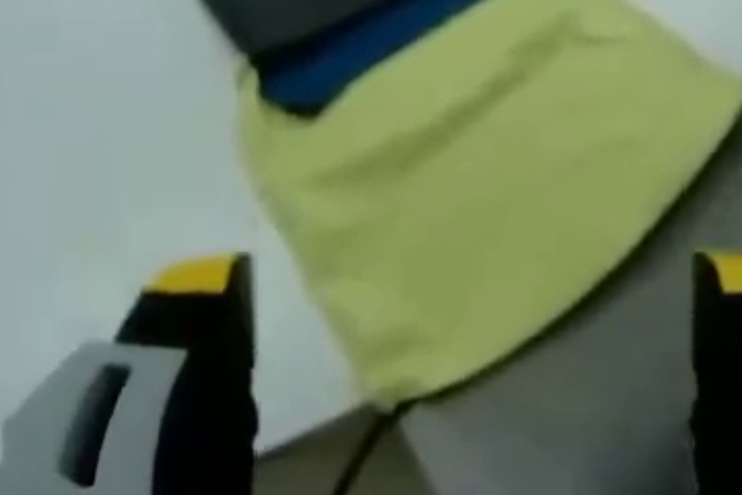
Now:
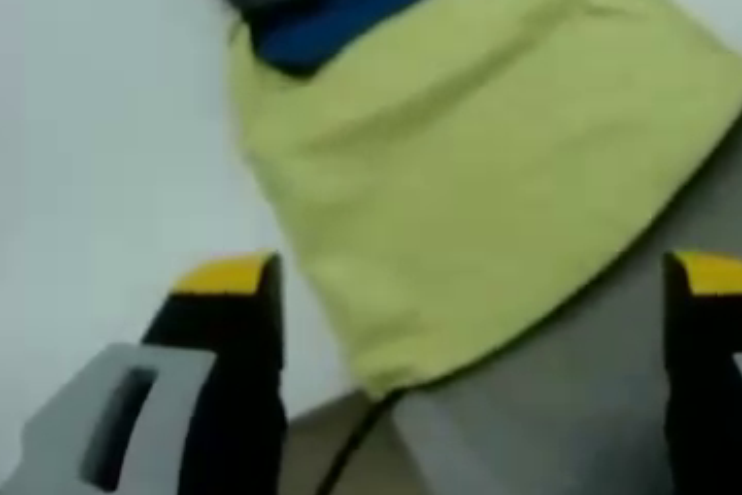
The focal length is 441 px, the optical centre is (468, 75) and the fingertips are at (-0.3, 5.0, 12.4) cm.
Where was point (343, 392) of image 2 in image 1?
[353, 406]
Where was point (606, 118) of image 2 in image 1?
[599, 141]
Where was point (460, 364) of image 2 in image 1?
[467, 374]
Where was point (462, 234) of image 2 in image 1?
[464, 255]
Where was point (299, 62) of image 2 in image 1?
[305, 102]
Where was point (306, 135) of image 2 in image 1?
[313, 169]
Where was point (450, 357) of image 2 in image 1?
[456, 369]
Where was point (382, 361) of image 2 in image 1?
[390, 375]
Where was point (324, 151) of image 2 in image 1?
[331, 183]
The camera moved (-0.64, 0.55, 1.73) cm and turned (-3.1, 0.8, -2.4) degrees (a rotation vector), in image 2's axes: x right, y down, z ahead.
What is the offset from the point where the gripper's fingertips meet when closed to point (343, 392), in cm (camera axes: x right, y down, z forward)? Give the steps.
In image 1: (353, 406)
Lens distortion: too large to triangulate
Depth ≈ 15.6 cm
Right of the camera ≈ -5.7 cm
Down from the camera ≈ 14.5 cm
From the fingertips = (right, down, depth) − fingertips = (-5.7, 14.5, 15.6) − (-0.3, 5.0, 12.4) = (-5.4, 9.5, 3.2) cm
Would the fingertips close on that exact spot? no
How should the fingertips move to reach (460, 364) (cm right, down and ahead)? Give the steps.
In image 1: (467, 374)
Lens distortion: too large to triangulate
Depth ≈ 16.9 cm
Right of the camera ≈ -0.4 cm
Down from the camera ≈ 13.1 cm
From the fingertips = (right, down, depth) − fingertips = (-0.4, 13.1, 16.9) − (-0.3, 5.0, 12.4) = (-0.1, 8.1, 4.5) cm
Would the fingertips close on that exact spot? no
